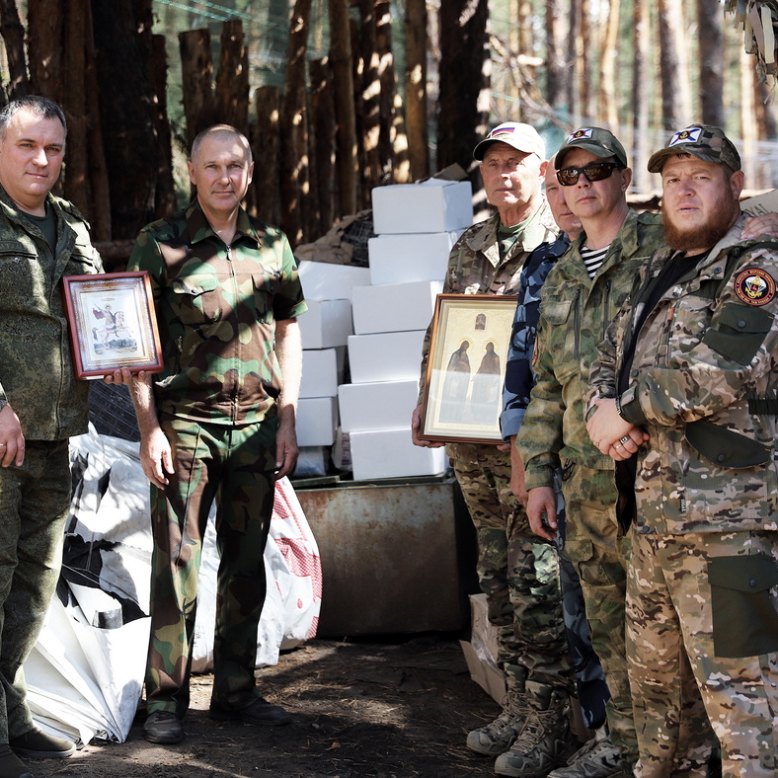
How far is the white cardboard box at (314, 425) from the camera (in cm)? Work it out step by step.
Edges: (316, 397), (316, 446)
True span ≈ 27.7 cm
Span in the image = 446 - 397 = 49 px
Focal length ≈ 1150 px
Depth = focal length × true span / span in the image = 1150 × 27.7 / 49 = 650.1 cm
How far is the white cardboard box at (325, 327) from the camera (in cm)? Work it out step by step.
Edges: (298, 324), (353, 324)
True span ≈ 31.4 cm
Span in the image = 353 - 298 = 55 px
Depth = focal length × true span / span in the image = 1150 × 31.4 / 55 = 656.5 cm
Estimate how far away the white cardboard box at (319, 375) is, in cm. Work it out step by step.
Edges: (322, 349), (322, 397)
True span ≈ 27.4 cm
Span in the image = 397 - 349 = 48 px
Depth = focal length × true span / span in the image = 1150 × 27.4 / 48 = 656.5 cm
